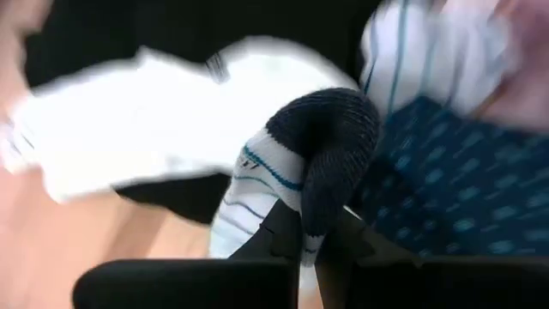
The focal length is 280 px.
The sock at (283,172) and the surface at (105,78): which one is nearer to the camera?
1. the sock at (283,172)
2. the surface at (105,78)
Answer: 1
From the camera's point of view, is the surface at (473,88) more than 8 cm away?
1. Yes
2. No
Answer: 1
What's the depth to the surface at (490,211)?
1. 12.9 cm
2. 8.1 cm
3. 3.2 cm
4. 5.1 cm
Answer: 1
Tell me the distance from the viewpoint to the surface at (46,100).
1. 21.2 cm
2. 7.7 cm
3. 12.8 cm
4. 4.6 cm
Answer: 1
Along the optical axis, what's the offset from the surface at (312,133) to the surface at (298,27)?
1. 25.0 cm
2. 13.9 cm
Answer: 2
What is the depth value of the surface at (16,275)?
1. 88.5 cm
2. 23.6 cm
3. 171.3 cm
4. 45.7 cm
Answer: 2
